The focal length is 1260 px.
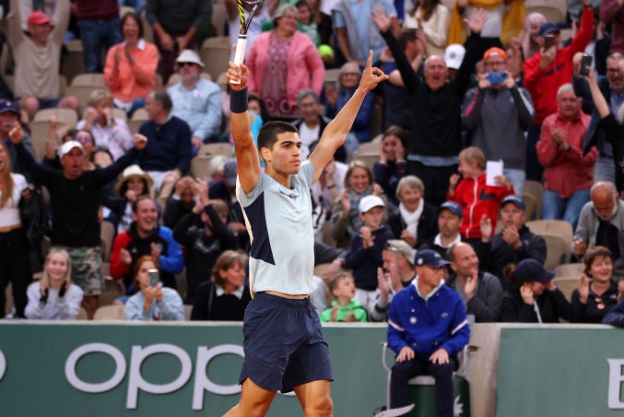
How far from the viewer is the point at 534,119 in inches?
612

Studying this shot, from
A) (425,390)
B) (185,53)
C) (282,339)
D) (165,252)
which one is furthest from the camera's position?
(185,53)

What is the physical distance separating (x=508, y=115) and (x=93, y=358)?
555cm

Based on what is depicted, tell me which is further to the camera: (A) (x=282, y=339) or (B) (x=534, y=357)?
(B) (x=534, y=357)

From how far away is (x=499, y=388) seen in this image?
12197 millimetres

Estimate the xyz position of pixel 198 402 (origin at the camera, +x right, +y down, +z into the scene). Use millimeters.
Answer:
(-1149, 1966, 12717)

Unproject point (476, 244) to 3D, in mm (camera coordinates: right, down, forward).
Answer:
(1786, 395, 13672)

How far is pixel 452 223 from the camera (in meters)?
13.4

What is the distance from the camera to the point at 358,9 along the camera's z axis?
16.9m

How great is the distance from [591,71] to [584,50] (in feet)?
6.27

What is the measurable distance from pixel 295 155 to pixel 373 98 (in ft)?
31.1

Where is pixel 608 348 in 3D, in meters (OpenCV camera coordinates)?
(2.80, 1.32, 11.93)

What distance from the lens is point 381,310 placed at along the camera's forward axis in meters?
13.0

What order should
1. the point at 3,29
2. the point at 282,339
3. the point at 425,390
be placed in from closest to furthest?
the point at 282,339, the point at 425,390, the point at 3,29

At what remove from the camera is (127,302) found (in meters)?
13.4

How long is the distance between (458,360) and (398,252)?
1464 millimetres

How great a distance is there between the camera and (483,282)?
509 inches

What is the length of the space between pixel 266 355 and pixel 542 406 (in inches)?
219

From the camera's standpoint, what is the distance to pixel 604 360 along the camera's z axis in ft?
39.1

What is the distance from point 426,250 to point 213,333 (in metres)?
2.39

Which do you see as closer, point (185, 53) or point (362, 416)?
point (362, 416)

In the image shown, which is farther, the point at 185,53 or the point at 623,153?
the point at 185,53

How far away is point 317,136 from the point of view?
601 inches
